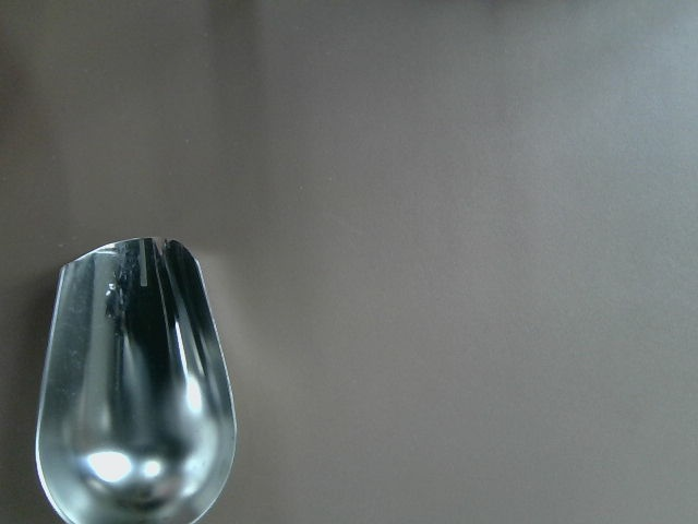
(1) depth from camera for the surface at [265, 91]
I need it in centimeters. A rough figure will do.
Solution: 27
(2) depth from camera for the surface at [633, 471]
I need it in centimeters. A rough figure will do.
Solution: 29
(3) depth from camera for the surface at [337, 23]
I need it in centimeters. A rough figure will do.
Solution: 27
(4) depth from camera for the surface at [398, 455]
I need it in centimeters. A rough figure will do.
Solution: 29
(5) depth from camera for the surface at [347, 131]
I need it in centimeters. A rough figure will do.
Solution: 27
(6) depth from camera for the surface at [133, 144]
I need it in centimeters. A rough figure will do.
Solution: 27
